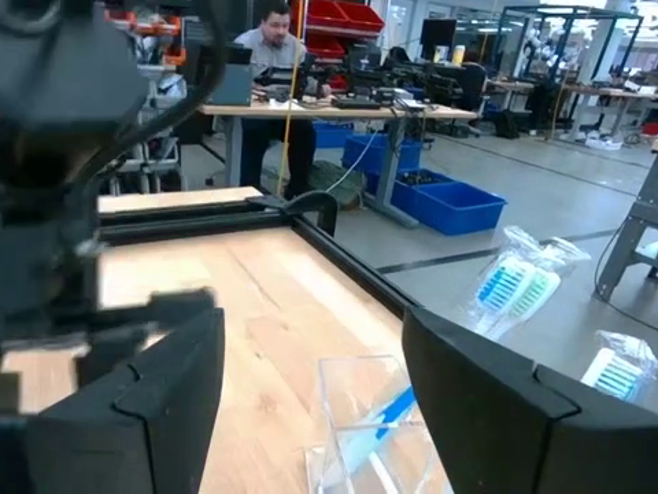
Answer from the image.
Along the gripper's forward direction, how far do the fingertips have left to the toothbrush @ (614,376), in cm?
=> Close to 5.5 centimeters.
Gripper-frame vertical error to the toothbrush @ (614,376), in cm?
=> Jog 5.7 centimeters down.
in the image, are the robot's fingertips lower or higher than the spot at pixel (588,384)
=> The robot's fingertips are higher in the image.
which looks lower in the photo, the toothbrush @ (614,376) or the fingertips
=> In the photo, the toothbrush @ (614,376) appears lower than the fingertips.
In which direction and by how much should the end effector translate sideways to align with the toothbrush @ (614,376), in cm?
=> From here, 13.1 centimeters to the right.
